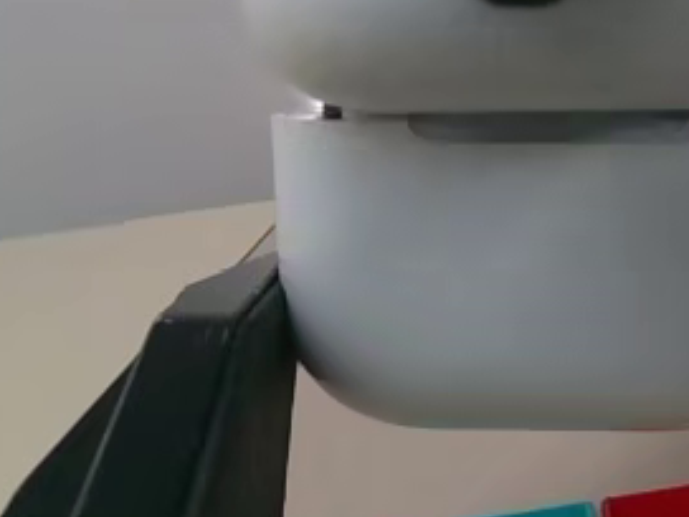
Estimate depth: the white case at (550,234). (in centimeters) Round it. Approximately 8 centimeters
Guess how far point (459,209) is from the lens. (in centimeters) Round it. Approximately 8 centimeters
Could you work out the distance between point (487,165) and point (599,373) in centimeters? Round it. Approximately 2 centimeters
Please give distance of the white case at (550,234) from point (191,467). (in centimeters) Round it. Approximately 4 centimeters
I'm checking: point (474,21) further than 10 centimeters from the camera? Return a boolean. False
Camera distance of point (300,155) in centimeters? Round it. Approximately 9 centimeters
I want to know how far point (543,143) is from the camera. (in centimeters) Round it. Approximately 8 centimeters
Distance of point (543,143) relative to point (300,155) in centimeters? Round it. Approximately 2 centimeters
